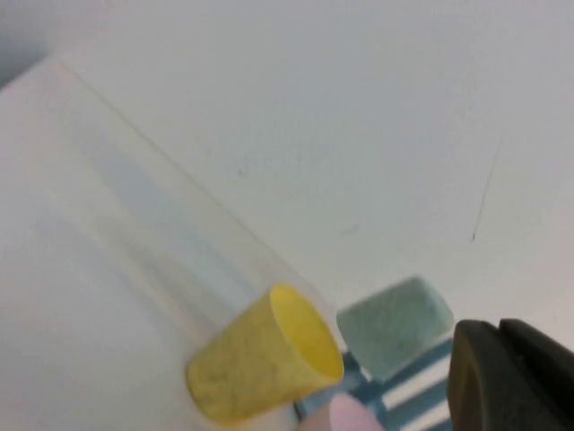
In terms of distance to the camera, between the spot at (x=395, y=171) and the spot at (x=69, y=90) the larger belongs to the spot at (x=395, y=171).
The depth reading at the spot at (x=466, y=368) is 10.4 centimeters.
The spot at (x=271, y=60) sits 52.6 centimeters from the camera.
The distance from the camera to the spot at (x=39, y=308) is 30.4 centimeters.
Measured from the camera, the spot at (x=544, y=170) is 61.0 centimeters away.
